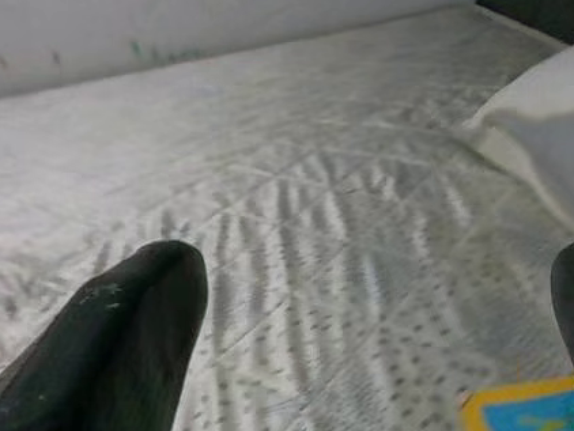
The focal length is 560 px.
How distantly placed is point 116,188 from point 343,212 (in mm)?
366

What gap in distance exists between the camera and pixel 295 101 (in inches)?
39.28

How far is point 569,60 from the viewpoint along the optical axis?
57.5 cm

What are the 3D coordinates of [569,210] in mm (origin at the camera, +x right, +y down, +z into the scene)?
(272, -5, 508)

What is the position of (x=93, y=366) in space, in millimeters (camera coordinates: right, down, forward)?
(-22, 17, 65)

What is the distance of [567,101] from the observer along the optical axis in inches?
20.30

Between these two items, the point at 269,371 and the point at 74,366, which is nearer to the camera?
the point at 74,366

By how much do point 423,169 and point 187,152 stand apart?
384 mm

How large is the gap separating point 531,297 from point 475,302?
0.048 m

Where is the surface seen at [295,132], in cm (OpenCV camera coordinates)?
(1.5, -12.9, 87.4)

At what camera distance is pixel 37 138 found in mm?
1104

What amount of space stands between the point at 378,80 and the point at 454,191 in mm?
430

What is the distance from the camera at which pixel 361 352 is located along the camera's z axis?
0.448m

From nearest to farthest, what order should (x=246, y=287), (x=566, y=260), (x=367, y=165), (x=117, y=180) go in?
(x=566, y=260) → (x=246, y=287) → (x=367, y=165) → (x=117, y=180)

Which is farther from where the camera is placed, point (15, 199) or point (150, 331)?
point (15, 199)

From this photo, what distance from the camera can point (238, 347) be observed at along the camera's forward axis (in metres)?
0.485

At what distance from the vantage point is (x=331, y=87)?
1026 millimetres

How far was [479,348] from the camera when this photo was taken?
0.423 m

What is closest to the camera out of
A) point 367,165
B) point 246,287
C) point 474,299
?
point 474,299

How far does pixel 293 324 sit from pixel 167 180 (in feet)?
1.298

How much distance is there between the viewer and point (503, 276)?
48.9 centimetres

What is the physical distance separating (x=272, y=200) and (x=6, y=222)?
387mm

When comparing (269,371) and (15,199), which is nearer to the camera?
(269,371)
